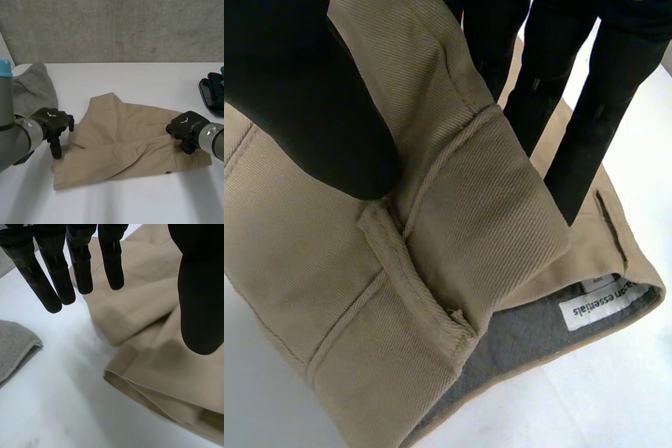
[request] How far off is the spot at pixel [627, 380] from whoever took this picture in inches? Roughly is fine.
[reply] 9 inches
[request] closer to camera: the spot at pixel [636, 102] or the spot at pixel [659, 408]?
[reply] The spot at pixel [659, 408]
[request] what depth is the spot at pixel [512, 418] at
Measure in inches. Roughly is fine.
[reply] 7 inches
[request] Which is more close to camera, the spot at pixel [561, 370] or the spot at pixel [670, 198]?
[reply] The spot at pixel [561, 370]
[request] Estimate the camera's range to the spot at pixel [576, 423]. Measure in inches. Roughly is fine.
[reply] 8 inches
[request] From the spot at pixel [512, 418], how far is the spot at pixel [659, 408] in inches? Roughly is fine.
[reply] 4 inches
